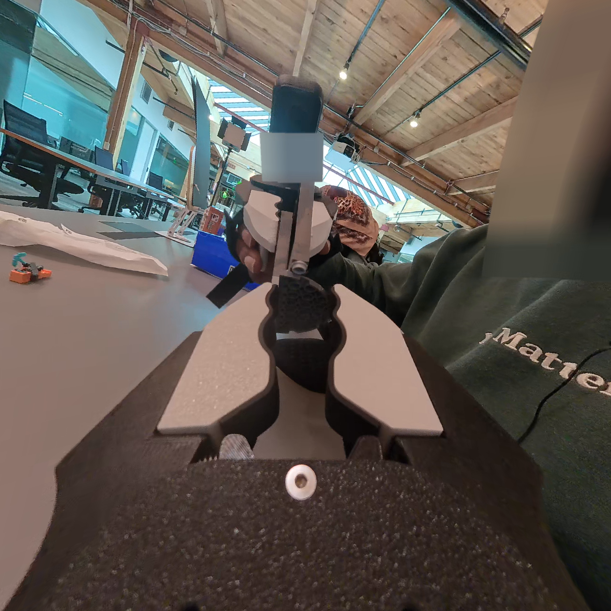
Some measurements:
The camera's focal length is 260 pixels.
- Which has the lower depth value, pixel (140, 465) or pixel (135, 381)?
- Pixel (140, 465).
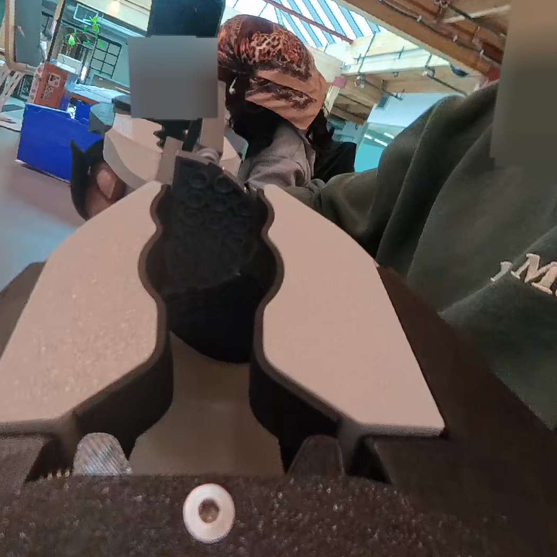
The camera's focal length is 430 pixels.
- Which has the lower depth value, pixel (208, 247) or pixel (77, 428)?
- Pixel (77, 428).
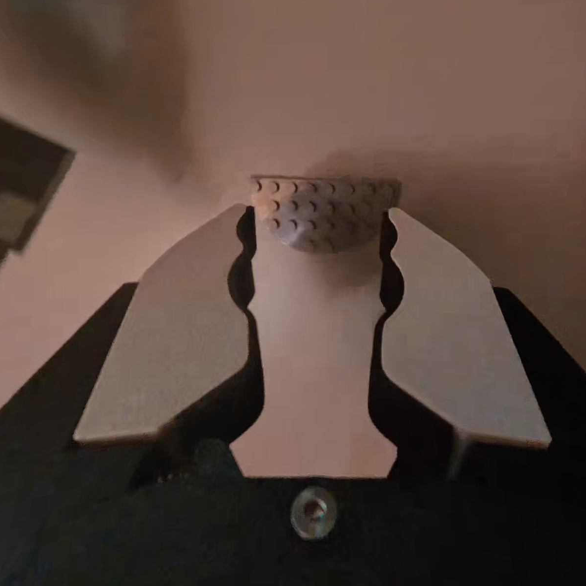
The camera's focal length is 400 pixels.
- Which has the lower depth value, pixel (277, 50) or pixel (470, 316)?
- Pixel (470, 316).
